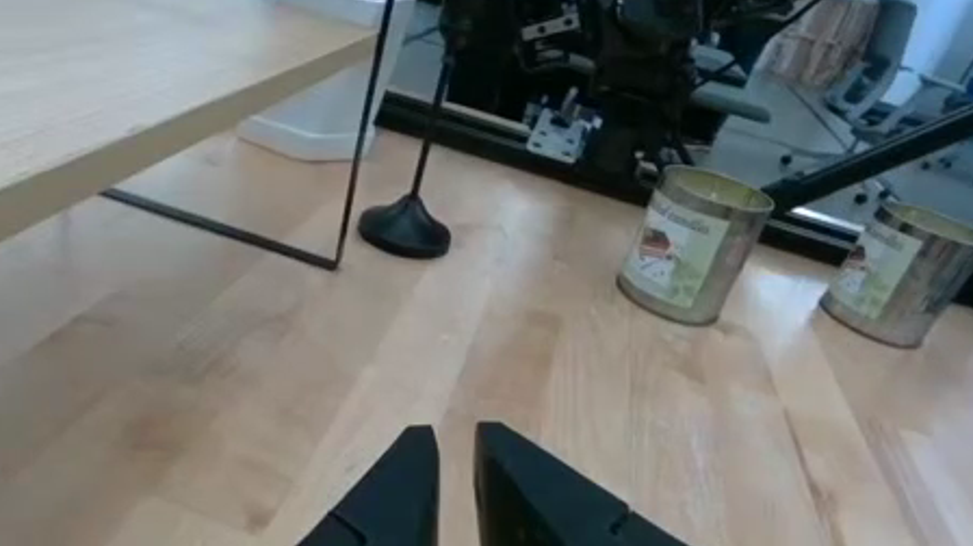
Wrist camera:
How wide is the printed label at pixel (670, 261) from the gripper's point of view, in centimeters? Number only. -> 4.9
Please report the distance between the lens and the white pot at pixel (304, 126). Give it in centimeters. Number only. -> 59.1
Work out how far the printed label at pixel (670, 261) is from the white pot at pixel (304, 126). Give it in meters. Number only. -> 0.312
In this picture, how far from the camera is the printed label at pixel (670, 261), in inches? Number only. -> 18.7
